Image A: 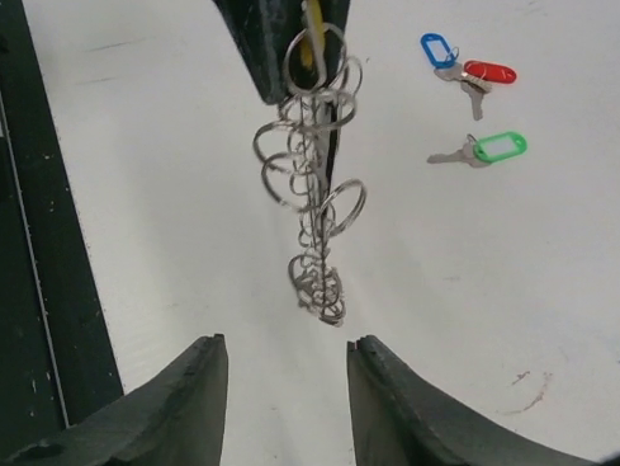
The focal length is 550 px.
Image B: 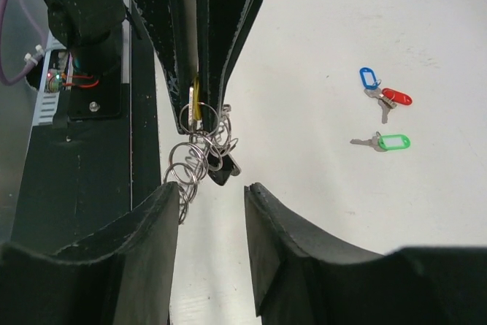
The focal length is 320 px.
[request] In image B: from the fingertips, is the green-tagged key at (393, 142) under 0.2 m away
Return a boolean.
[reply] False
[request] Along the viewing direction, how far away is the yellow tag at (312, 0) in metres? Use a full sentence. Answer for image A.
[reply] Relative to the camera, the yellow tag at (312, 0) sits at a depth of 0.130 m.
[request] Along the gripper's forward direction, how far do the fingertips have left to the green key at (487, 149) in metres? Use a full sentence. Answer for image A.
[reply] Ignoring sideways offset, the green key at (487, 149) is ahead of the fingertips along the tool axis by 0.277 m.
